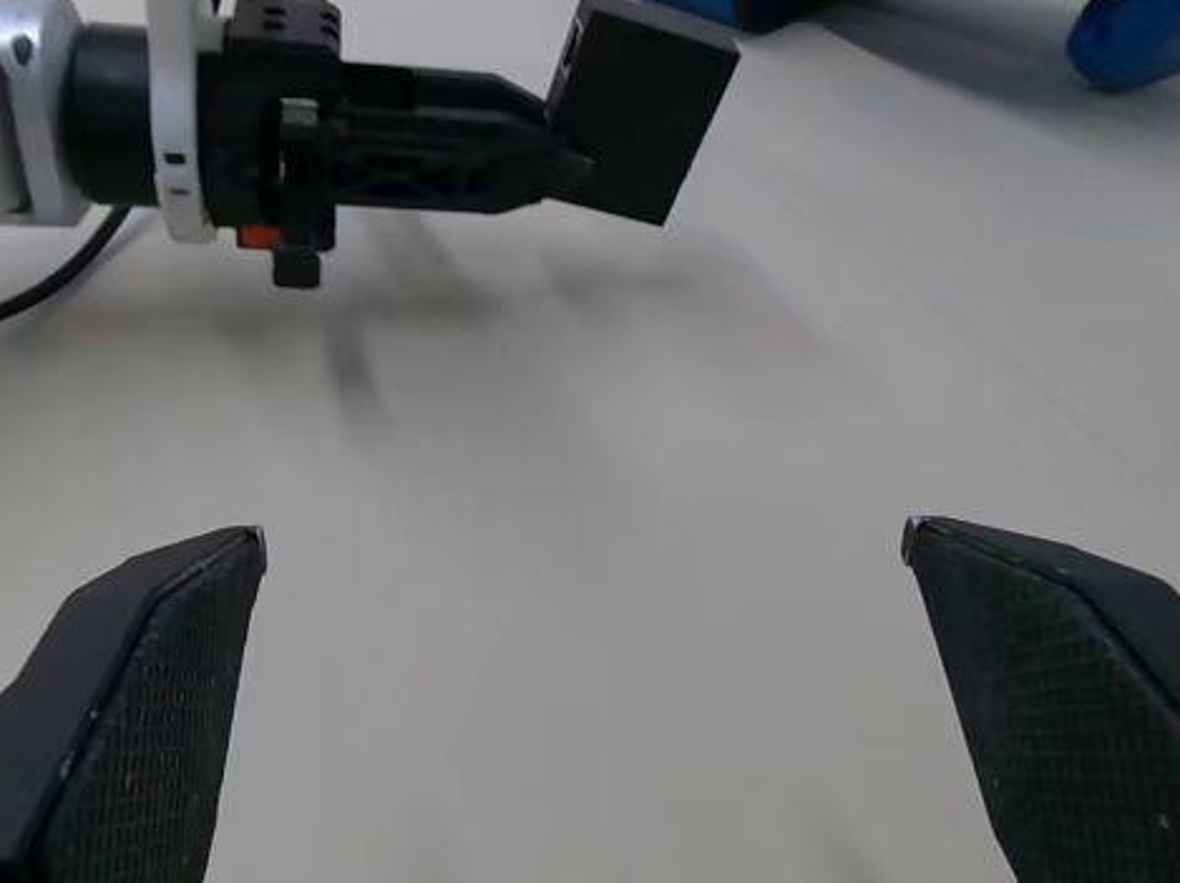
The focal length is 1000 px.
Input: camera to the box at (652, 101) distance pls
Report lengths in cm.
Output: 28.3
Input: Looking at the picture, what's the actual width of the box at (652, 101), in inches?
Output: 1.9
